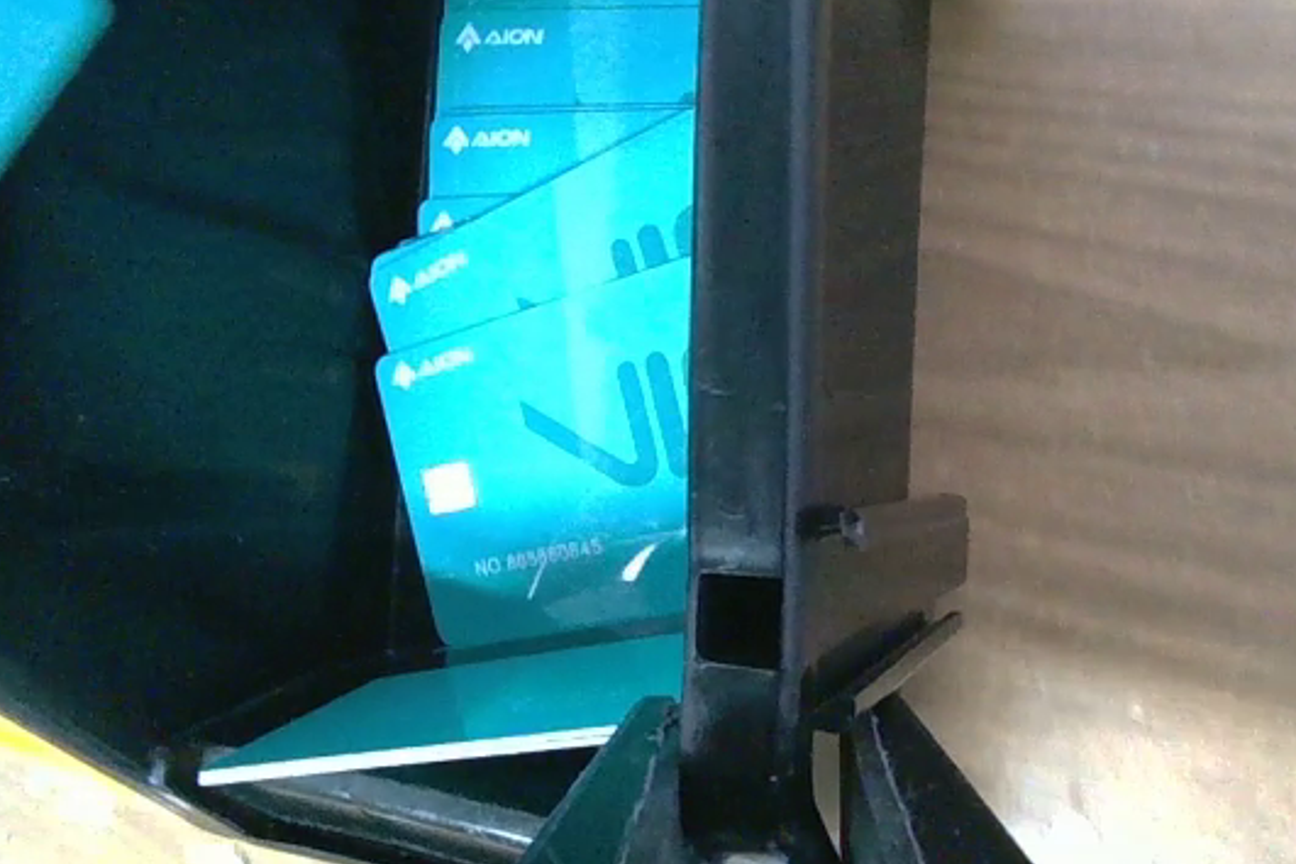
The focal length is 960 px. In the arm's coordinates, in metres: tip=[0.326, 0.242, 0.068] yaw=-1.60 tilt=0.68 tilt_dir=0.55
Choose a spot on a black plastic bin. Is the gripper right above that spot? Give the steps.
Black plastic bin: at (757, 194)
Spot straight below the gripper: (917, 663)
Error right in the image: about 0.011 m, ignoring height (the point only appears left of the landing spot because of the viewpoint)
Error up in the image: about 0.048 m
Image right, in the arm's axes = (cos(yaw), sin(yaw)) = (cos(-1.60), sin(-1.60)) = (-0.029, -1.000)
Image up, in the arm's axes = (-sin(yaw), cos(yaw)) = (1.000, -0.029)
Move = error right * image right + error up * image up = 0.011 * (-0.029, -1.000) + 0.048 * (1.000, -0.029) = (0.048, -0.012) m
Goal = tip + move = (0.326, 0.242) + (0.048, -0.012) = (0.374, 0.230) m
Length of the move = sqrt(0.048^2 + (-0.012)^2) = 0.049 m
Lined up (within 0.02 m)? 0.049 >= 0.02, so no
